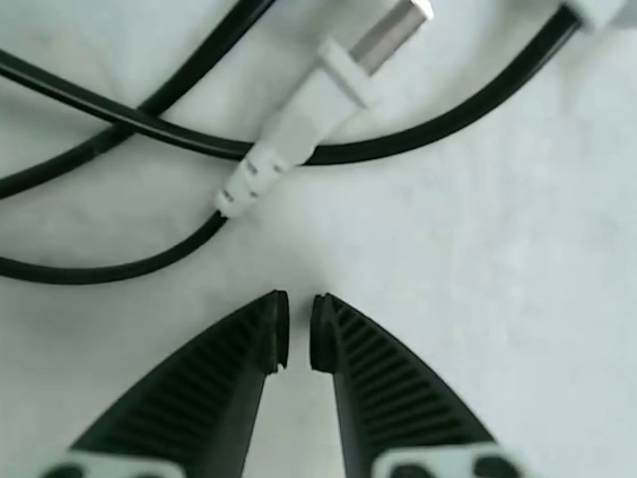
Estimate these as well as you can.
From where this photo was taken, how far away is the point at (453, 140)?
~112 millimeters.
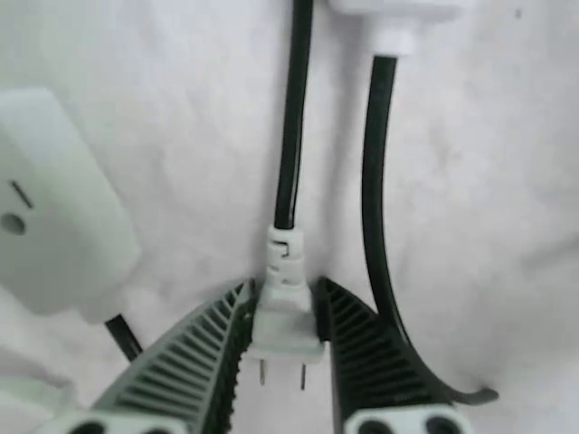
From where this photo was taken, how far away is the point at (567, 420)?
~153 millimeters.
